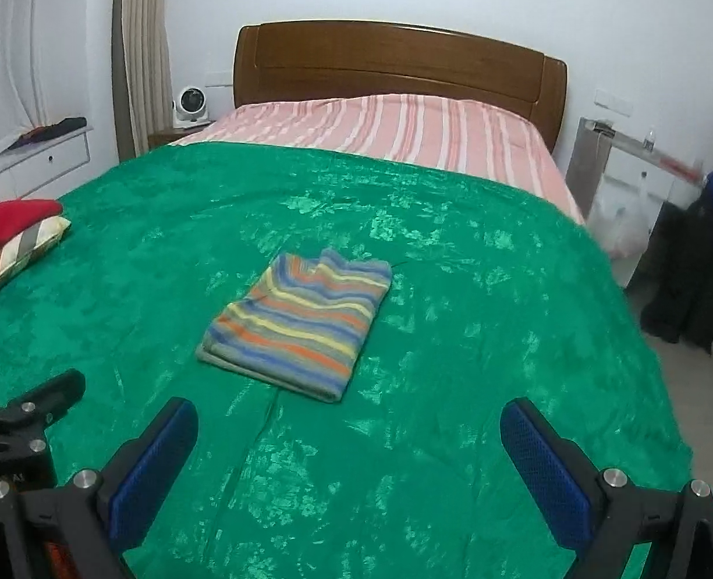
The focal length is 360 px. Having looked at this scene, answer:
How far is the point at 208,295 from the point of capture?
514 millimetres

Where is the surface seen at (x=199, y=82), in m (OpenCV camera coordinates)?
(-1.027, -1.381, 1.942)

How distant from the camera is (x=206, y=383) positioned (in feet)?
1.27

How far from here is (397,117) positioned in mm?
1448

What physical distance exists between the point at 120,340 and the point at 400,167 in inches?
36.76

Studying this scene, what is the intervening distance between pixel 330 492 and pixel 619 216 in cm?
167.6

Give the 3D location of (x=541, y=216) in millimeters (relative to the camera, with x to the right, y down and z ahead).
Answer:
(509, -202, 892)

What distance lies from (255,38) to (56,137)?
139.0 centimetres

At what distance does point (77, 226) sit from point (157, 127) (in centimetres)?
179.0

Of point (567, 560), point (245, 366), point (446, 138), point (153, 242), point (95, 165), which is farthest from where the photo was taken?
point (95, 165)

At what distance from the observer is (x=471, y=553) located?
252mm

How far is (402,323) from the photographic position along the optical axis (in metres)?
0.50

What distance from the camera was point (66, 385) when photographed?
0.379 feet

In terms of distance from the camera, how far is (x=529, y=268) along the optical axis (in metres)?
0.65

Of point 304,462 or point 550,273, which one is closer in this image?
point 304,462

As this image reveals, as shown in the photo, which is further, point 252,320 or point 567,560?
point 252,320

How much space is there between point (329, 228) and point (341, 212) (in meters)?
0.09

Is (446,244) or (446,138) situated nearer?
(446,244)

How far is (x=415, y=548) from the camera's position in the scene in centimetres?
25.8

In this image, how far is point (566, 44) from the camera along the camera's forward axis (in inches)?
51.60

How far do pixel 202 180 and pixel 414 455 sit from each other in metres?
0.89

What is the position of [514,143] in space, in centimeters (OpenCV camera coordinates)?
(67.2, -62.3, 134.6)

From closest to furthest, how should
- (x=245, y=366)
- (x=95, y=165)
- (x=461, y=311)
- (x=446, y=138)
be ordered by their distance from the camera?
1. (x=245, y=366)
2. (x=461, y=311)
3. (x=446, y=138)
4. (x=95, y=165)
